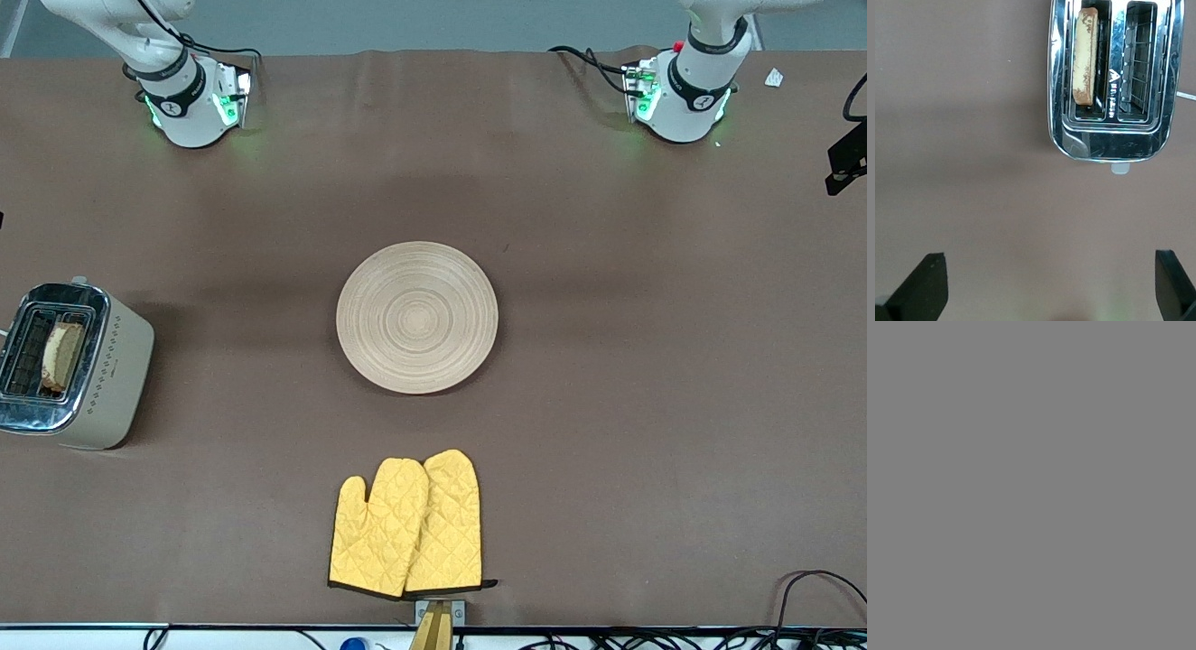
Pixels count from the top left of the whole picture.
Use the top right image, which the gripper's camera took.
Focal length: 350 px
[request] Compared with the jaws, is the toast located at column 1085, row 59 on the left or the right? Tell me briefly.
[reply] I'm going with right.
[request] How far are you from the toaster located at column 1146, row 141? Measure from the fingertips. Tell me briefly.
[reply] Looks like 29 cm.
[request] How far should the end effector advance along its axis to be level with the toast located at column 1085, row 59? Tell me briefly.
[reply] About 27 cm along the axis.
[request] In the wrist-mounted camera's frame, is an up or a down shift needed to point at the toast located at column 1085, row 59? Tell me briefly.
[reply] Up, in its own frame.
